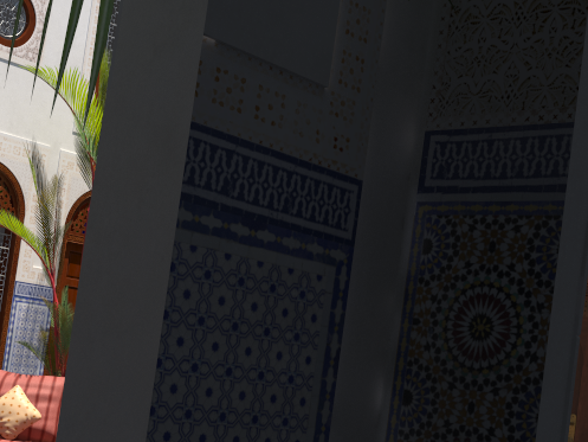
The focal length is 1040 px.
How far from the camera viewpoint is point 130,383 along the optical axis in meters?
1.04

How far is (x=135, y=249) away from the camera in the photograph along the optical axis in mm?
1078

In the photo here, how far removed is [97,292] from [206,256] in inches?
8.0

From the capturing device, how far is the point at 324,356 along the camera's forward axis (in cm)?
145

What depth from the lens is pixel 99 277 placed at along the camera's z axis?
1.11 metres

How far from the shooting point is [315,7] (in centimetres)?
142

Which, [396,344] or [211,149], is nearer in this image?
[211,149]

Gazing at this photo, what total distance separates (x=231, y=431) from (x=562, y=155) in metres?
0.59

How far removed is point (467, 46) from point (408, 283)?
36cm

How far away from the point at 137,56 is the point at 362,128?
0.46 metres

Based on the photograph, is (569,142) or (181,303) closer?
(181,303)

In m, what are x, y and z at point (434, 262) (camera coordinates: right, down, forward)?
(0.21, 0.06, 1.56)

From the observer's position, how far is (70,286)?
6.75 metres

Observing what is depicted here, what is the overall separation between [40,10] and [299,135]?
18.1ft

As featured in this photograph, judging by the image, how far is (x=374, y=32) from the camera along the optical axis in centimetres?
152

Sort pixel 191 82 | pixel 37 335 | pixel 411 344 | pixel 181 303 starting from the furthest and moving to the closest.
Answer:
pixel 37 335
pixel 411 344
pixel 181 303
pixel 191 82

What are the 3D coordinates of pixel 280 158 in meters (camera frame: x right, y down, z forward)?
(-0.02, -0.08, 1.38)

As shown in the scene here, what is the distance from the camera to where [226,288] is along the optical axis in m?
1.31

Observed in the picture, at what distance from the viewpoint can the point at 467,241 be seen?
5.03 feet

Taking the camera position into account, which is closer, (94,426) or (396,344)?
(94,426)

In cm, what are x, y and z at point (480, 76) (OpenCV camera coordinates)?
(27, -21, 158)

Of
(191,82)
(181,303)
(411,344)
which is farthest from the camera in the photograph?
(411,344)

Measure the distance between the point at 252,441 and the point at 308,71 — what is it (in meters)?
0.50
